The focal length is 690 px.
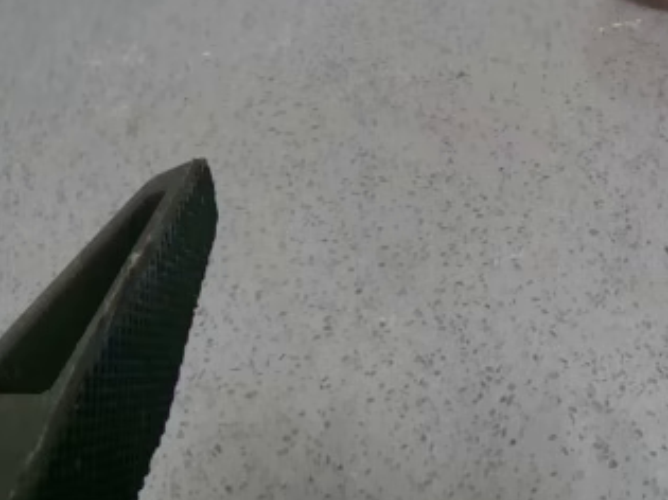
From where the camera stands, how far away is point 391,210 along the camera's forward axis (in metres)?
0.37

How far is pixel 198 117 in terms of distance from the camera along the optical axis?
45.0 centimetres

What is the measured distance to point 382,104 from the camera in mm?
434

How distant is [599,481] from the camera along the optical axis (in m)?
0.26

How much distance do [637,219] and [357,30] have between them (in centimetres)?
25.5

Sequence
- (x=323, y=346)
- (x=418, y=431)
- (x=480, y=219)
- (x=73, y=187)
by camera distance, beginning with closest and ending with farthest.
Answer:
(x=418, y=431), (x=323, y=346), (x=480, y=219), (x=73, y=187)

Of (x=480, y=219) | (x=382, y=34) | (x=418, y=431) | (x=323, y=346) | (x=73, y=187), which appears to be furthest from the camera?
(x=382, y=34)

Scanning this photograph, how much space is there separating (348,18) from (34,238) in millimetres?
269

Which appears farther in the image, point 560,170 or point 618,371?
point 560,170

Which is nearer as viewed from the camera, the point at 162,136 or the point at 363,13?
the point at 162,136

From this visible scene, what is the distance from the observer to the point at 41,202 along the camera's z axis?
16.32 inches

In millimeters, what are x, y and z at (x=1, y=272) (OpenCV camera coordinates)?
(-173, 11, 381)

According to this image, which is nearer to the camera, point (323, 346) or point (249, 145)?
point (323, 346)

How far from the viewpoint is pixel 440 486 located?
0.877ft

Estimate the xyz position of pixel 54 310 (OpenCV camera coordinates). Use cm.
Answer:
(-3.5, 0.7, 9.0)

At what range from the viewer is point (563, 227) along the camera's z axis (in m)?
0.35

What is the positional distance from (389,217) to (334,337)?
80mm

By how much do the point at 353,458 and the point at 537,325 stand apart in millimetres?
102

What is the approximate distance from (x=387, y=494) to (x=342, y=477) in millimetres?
19

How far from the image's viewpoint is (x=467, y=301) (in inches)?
12.74

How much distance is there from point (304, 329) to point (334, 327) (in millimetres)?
14

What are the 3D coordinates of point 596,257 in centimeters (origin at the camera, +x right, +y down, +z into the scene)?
(13.1, 0.4, 33.0)

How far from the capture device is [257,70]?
47.9 cm
